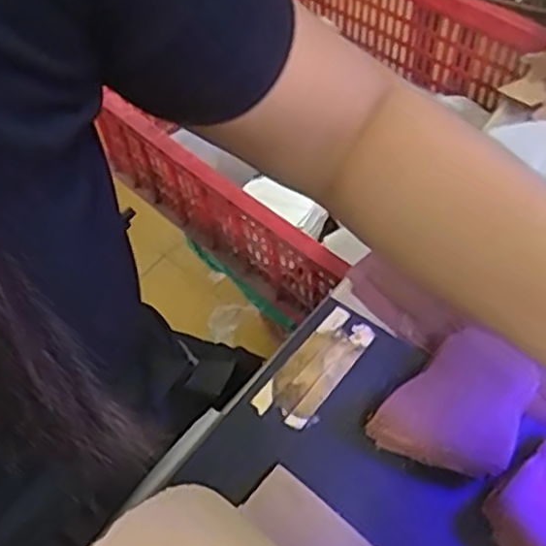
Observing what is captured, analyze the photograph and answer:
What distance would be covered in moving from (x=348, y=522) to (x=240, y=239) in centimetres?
53.2

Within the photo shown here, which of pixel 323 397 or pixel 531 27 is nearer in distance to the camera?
pixel 323 397

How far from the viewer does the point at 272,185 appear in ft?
3.05

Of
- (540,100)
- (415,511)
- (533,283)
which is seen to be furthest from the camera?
(540,100)

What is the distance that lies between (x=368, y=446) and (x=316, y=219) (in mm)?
553

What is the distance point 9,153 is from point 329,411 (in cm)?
24.5

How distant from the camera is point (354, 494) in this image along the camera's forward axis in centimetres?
37.3

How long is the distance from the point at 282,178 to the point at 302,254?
35.9 cm

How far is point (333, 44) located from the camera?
1.115 ft

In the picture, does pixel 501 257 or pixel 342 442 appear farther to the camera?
pixel 342 442

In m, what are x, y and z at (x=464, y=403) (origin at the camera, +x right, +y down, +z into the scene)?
(0.099, 0.068, 0.379)

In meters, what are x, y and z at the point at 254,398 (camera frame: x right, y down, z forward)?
(-0.011, 0.072, 0.411)

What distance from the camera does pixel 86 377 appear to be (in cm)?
23.4

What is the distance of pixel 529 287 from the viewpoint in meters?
0.28

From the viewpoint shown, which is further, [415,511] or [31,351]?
[415,511]

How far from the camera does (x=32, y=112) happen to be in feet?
0.74

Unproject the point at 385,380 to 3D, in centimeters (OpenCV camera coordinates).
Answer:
(6.3, 6.1, 41.0)

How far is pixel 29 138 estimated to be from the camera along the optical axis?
227 millimetres

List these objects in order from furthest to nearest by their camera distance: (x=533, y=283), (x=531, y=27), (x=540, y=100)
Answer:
(x=531, y=27), (x=540, y=100), (x=533, y=283)

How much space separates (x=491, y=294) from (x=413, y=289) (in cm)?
16.6

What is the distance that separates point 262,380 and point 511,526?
0.15 meters

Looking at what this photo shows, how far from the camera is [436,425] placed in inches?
14.65

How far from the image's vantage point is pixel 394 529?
361 mm
